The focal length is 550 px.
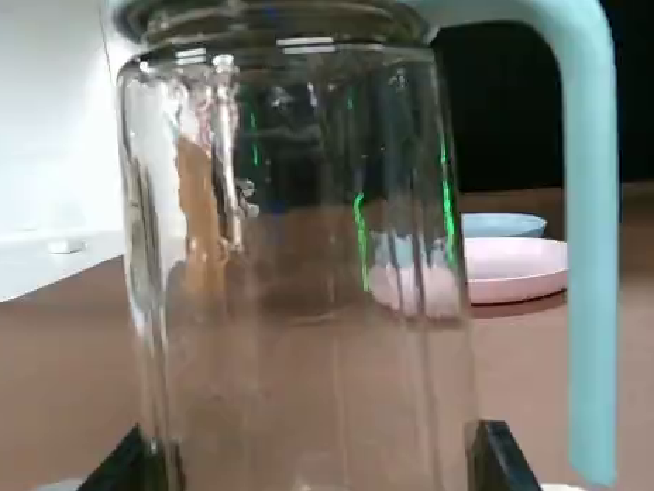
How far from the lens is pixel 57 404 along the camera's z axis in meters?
0.320

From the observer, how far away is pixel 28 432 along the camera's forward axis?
0.950ft

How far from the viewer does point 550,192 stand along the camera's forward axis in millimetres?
1076

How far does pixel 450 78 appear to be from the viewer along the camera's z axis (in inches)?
45.96

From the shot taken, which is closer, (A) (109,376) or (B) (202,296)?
(B) (202,296)

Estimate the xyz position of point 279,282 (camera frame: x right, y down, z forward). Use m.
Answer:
(-0.009, 0.007, 0.109)

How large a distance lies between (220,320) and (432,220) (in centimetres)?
4.8

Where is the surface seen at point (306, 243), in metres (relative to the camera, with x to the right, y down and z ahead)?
(-0.004, 0.000, 0.108)

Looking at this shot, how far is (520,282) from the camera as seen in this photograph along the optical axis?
1.312ft

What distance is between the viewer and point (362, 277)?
111 mm

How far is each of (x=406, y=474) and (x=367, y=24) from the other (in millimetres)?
93

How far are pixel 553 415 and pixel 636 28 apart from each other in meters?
1.120

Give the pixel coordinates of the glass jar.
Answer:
(303, 330)

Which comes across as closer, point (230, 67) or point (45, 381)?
point (230, 67)

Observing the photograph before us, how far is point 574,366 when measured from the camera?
109mm

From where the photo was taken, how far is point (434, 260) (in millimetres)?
117
